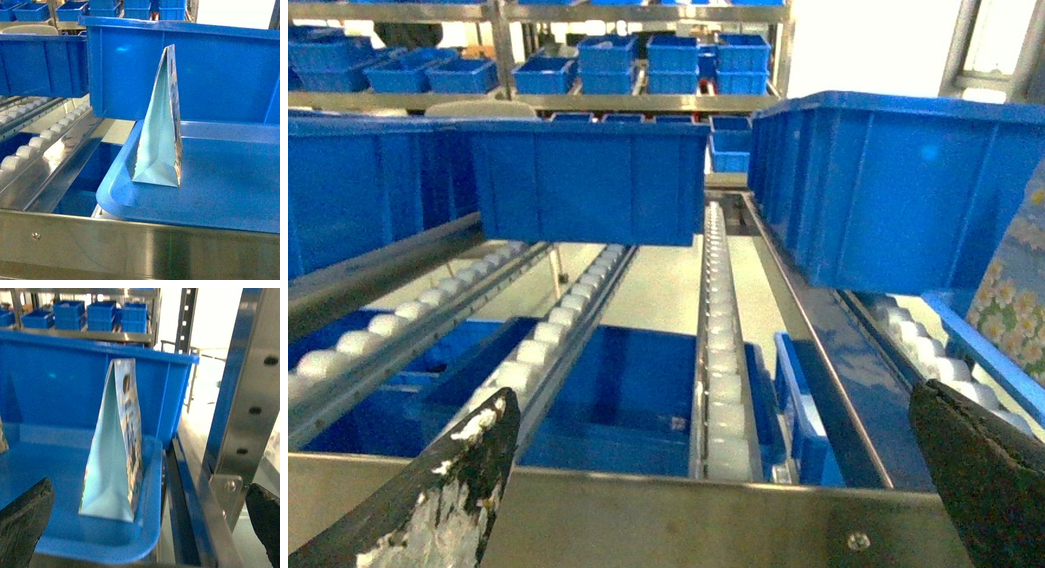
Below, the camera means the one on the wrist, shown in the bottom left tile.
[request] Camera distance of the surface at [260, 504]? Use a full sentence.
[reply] The estimated depth of the surface at [260, 504] from the camera is 9.1 centimeters.
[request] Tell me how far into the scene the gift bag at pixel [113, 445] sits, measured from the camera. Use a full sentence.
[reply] Relative to the camera, the gift bag at pixel [113, 445] sits at a depth of 24.6 centimeters.
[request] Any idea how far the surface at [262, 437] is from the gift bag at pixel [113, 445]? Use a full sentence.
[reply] The actual distance between the surface at [262, 437] and the gift bag at pixel [113, 445] is close to 17.0 centimeters.
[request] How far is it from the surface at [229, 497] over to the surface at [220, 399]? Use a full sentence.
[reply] Going straight from the surface at [229, 497] to the surface at [220, 399] covers 13.4 centimeters.
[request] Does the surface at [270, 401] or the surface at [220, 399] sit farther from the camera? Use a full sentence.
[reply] Comparing the surface at [220, 399] and the surface at [270, 401], the more distant object is the surface at [220, 399].
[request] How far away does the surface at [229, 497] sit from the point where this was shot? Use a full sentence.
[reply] Measured from the camera, the surface at [229, 497] is 31.6 centimeters away.
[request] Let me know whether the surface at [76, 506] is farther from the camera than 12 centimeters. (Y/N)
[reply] Y.
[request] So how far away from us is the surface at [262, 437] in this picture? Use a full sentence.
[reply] The surface at [262, 437] lies at roughly 27.1 centimeters from the camera.
